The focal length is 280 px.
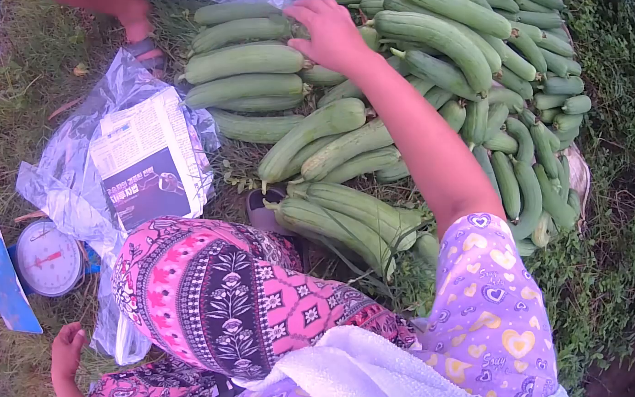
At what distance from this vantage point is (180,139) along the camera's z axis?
0.54 metres

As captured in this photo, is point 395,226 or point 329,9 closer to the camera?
point 329,9

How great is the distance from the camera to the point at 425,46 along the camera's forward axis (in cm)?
44.8

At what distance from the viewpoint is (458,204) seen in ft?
0.96

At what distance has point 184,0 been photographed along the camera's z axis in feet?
1.62

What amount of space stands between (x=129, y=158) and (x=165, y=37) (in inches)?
11.64

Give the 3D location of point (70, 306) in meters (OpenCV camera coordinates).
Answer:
(-0.759, 0.350, 0.575)

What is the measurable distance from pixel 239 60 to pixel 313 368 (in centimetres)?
49.6

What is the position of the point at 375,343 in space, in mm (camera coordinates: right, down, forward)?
(50, 119, 208)

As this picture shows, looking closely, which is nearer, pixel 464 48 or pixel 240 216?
pixel 464 48

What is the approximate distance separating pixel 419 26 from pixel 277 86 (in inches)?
11.49

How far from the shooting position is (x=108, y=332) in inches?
20.59

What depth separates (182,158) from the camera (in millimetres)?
550

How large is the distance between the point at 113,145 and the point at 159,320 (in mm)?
528

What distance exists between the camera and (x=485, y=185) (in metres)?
0.28

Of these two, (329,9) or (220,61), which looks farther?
(220,61)

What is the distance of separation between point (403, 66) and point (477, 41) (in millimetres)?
170

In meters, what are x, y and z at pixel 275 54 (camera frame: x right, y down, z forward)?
(-0.071, -0.261, 0.460)

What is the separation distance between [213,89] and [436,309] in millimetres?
528

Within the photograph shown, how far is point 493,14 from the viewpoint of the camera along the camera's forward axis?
362 millimetres

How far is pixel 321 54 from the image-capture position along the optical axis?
0.34 meters
